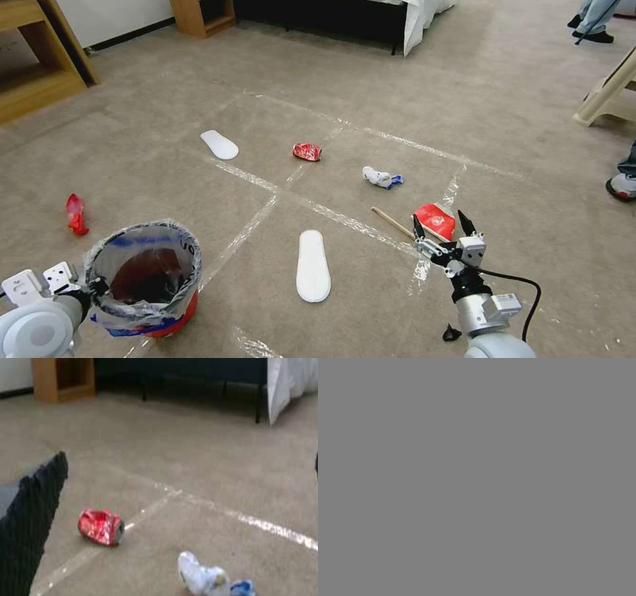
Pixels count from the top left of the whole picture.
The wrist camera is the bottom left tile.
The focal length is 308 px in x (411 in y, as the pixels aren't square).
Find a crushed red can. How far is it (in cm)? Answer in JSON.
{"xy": [100, 526], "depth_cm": 89.9}
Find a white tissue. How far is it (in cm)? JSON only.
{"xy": [212, 583], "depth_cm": 68.0}
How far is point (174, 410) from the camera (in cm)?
224.5
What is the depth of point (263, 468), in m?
1.356
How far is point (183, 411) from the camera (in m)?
2.244
